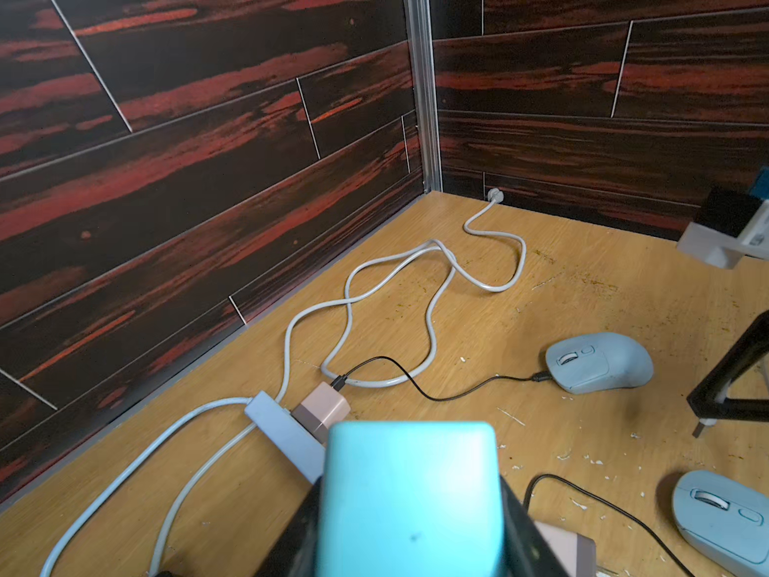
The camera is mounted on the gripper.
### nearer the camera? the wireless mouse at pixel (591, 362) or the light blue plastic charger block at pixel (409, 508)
The light blue plastic charger block is closest.

